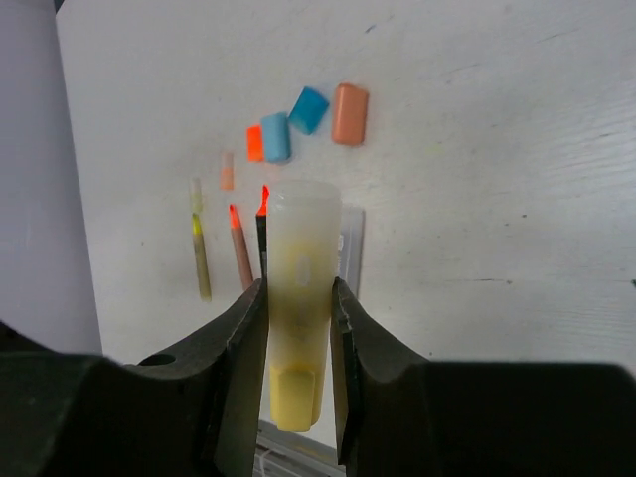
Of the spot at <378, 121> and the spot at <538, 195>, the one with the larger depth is the spot at <378, 121>.
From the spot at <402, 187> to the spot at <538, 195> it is 8.8 centimetres.
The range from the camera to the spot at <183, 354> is 7.7 centimetres.
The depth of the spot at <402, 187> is 27.8 centimetres.
